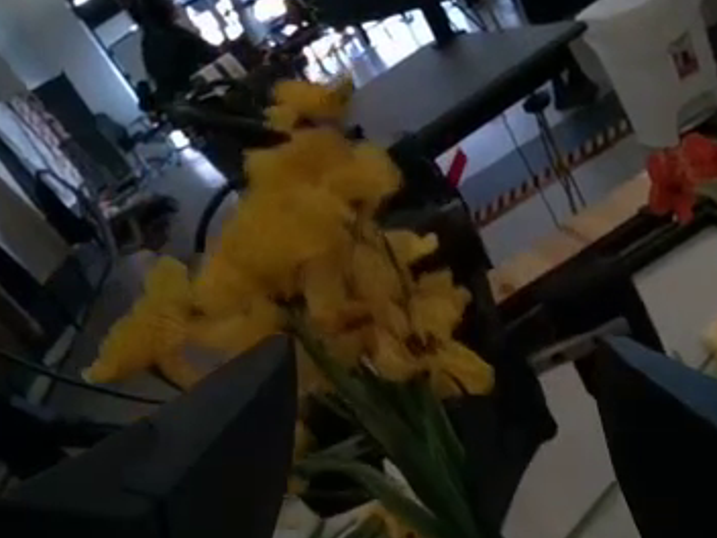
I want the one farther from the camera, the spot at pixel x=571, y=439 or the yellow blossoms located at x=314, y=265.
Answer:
Looks like the spot at pixel x=571, y=439.
